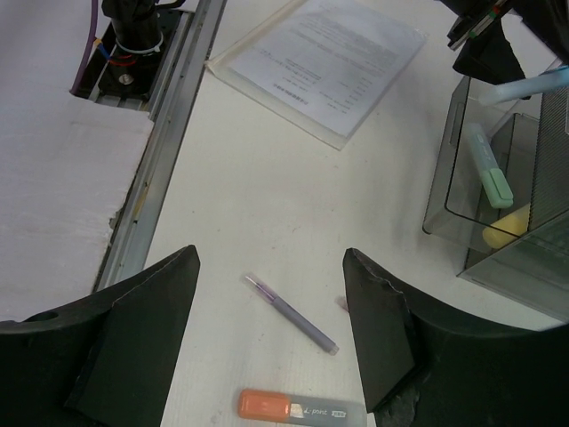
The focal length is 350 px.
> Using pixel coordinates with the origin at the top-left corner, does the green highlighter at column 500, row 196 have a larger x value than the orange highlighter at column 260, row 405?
Yes.
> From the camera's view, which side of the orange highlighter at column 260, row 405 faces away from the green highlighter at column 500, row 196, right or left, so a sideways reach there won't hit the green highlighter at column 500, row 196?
Left.
